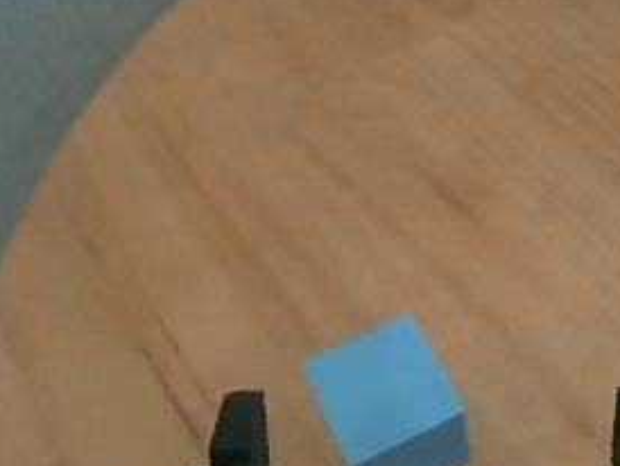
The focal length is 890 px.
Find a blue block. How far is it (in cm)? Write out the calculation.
Pixel: (392, 410)
Endpoints: (333, 438), (449, 383)
Apparent size = sqrt((449 - 333)^2 + (438 - 383)^2) = 128 px
True size ≈ 3.0 cm
Depth = focal length * true size / apparent size = 890 * 3.0 / 128 = 20.9 cm
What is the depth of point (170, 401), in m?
0.247
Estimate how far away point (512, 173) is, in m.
0.286
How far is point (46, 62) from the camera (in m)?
0.445
